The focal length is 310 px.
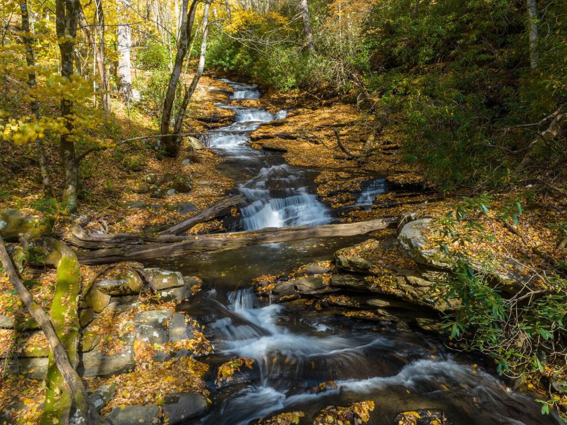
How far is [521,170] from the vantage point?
5314mm

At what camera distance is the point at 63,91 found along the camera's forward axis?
4623mm

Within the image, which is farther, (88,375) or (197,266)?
(197,266)

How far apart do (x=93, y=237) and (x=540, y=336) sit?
26.6 feet

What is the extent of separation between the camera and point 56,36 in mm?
6034

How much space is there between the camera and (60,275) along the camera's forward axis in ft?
16.6

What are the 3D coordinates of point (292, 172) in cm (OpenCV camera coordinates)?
(39, -165, 1249)

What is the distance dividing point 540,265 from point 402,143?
5715 mm

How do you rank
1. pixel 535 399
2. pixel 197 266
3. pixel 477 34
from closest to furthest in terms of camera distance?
pixel 535 399 < pixel 197 266 < pixel 477 34

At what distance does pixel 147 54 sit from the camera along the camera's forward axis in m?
19.2

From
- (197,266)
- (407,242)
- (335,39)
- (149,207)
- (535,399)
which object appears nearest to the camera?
(535,399)

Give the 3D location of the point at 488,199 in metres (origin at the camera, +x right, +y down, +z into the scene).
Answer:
(2.27, -0.15, 3.28)

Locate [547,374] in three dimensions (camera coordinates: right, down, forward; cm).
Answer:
(361, 221, 400)

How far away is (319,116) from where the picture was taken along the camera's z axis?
1714 cm

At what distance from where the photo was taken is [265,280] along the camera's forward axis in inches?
264

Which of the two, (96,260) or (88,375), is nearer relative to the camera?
(88,375)

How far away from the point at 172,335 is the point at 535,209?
22.6 feet

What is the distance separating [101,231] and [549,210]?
9.37m

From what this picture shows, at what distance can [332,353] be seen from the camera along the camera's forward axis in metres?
5.15

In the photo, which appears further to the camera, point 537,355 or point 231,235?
point 231,235

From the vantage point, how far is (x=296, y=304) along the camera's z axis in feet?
20.4

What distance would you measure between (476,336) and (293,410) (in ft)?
9.51

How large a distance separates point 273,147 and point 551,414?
42.4ft
